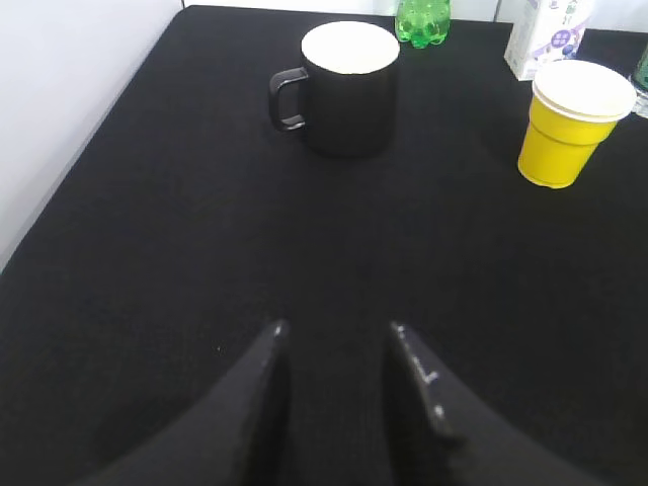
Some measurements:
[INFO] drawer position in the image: Drawer not visible.
[INFO] sensor-to-pixel (307, 136) distance: 43.5 cm.
